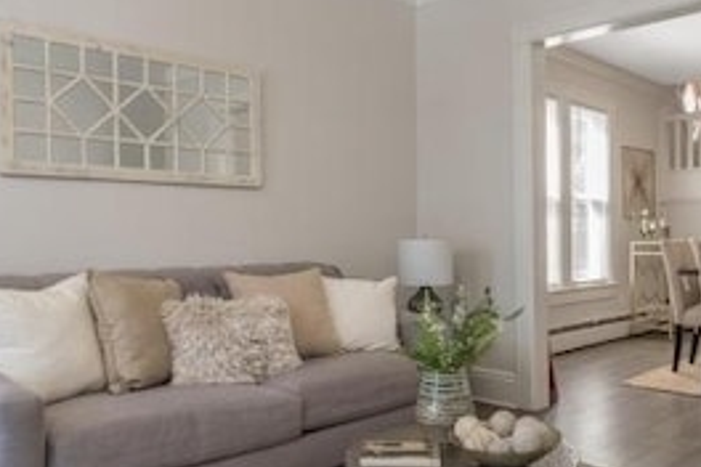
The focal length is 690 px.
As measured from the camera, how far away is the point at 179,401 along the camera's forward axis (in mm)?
2434

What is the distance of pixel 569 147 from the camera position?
631cm

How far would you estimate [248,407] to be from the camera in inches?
100

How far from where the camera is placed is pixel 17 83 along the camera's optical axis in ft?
10.1

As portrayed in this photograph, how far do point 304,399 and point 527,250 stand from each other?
1.89m

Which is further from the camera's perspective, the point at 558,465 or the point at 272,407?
the point at 272,407

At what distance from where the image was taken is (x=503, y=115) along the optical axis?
4157mm

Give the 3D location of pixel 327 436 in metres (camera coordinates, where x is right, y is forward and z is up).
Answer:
(-0.07, 2.82, -0.84)

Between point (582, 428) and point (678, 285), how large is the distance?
190 cm

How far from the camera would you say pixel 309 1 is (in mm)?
4104

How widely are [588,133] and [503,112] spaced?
293 cm

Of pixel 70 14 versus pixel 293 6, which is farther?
pixel 293 6

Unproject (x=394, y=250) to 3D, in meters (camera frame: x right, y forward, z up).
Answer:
(0.32, 4.52, -0.12)

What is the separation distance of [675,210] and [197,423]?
674 cm

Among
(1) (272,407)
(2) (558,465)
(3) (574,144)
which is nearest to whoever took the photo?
(2) (558,465)

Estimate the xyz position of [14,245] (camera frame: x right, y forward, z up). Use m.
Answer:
(-1.40, 3.07, -0.06)

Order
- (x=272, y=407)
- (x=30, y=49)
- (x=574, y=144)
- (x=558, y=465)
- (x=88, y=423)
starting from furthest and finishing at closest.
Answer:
(x=574, y=144) > (x=30, y=49) > (x=272, y=407) > (x=88, y=423) > (x=558, y=465)

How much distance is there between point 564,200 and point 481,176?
2387 millimetres

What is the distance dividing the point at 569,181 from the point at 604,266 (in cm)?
104

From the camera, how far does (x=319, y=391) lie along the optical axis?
2.79 m

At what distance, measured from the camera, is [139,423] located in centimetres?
229

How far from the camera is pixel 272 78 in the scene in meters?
3.93

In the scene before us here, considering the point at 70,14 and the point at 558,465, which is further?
the point at 70,14
